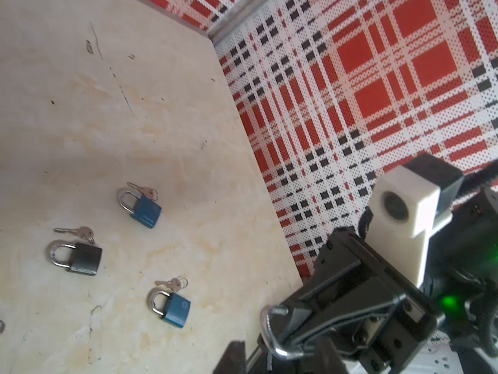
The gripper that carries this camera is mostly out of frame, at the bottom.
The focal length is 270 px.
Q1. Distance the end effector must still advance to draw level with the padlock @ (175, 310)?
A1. For the fingertips to be even with the padlock @ (175, 310), the arm must advance 221 mm.

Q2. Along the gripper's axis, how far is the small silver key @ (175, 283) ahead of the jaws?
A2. Along where the gripper points, the separation between its tips and the small silver key @ (175, 283) is 259 mm.

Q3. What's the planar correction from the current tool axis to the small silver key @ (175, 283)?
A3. The alignment correction needed for the small silver key @ (175, 283) in the gripper's frame is 158 mm to the left and 203 mm down.

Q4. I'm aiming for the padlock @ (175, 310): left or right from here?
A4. Compared with the jaws, the padlock @ (175, 310) is off to the left.

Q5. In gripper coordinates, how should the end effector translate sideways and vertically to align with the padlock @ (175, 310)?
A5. In the tool frame, pointing the fingers straight at the padlock @ (175, 310) calls for a shift of 147 mm to the left and 215 mm down.

